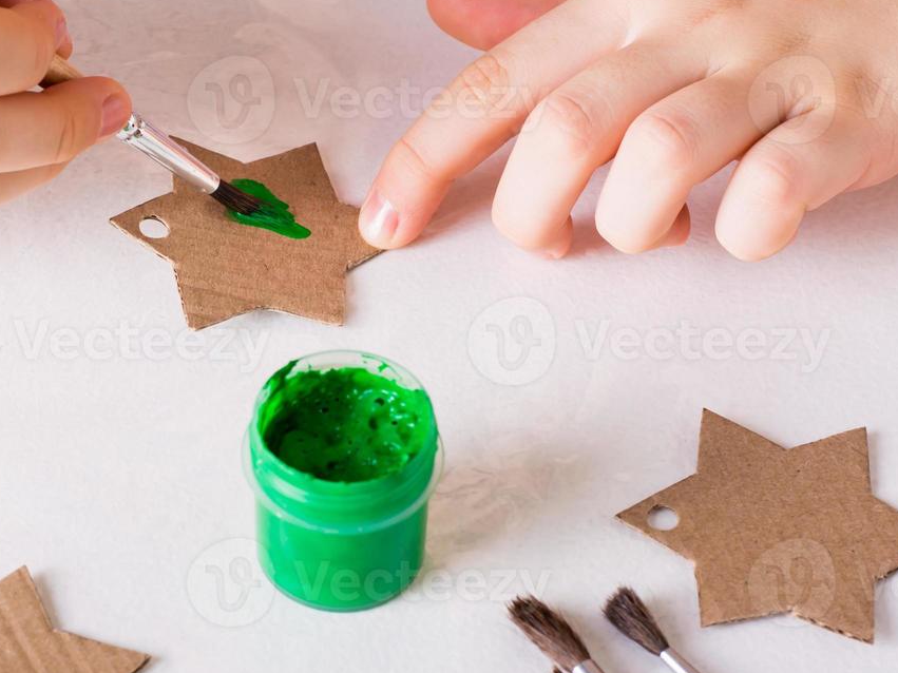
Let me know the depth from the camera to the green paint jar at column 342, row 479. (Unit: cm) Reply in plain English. The distance between the lens and the green paint jar at column 342, row 479 is 37.4 cm.
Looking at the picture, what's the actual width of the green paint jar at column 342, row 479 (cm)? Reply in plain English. Width-wise, the green paint jar at column 342, row 479 comes in at 3.5 cm.
